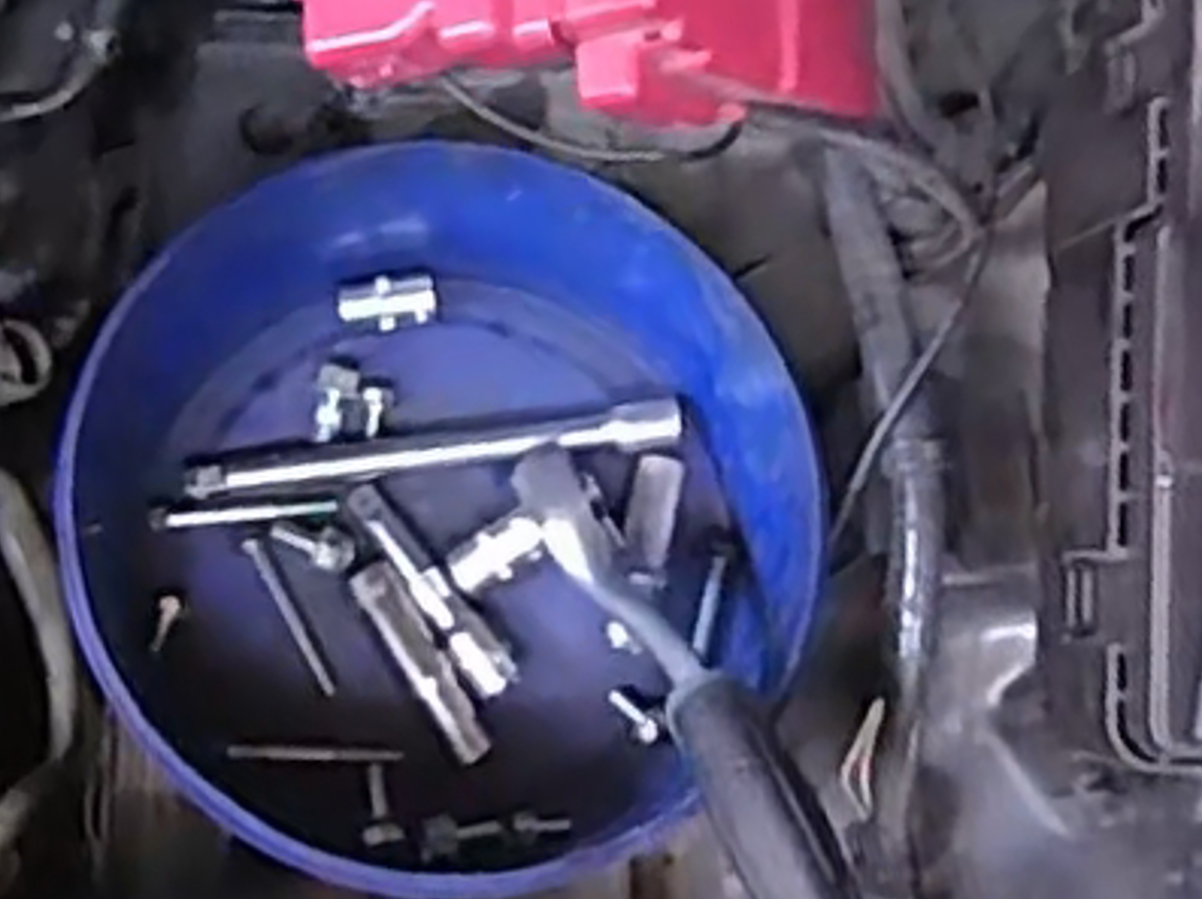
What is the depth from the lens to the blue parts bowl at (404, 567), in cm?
49.2
